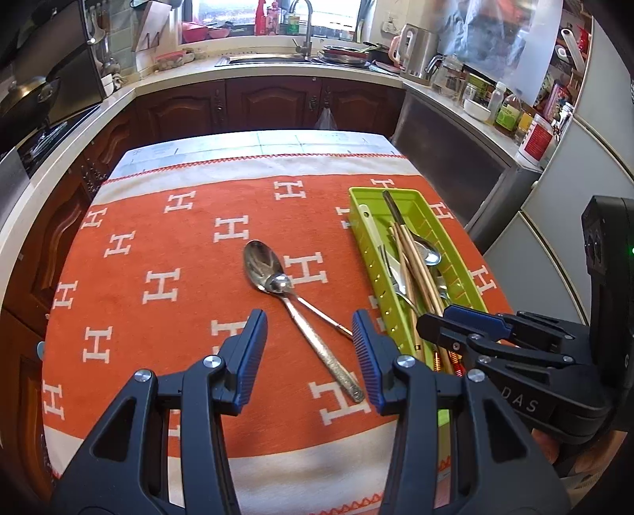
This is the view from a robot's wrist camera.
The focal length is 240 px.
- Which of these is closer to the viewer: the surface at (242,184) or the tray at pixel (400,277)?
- The tray at pixel (400,277), I think.
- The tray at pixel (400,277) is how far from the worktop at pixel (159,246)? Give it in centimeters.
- My estimate is 31.0 centimetres.
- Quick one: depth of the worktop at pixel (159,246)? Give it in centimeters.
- It's 27.8 centimetres away.
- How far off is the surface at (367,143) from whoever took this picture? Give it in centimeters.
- Close to 53.5 centimetres.
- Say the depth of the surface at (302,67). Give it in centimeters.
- Around 70.7 centimetres.
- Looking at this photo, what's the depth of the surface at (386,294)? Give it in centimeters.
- Estimated at 23.9 centimetres.
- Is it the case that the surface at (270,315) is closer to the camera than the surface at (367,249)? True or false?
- True.
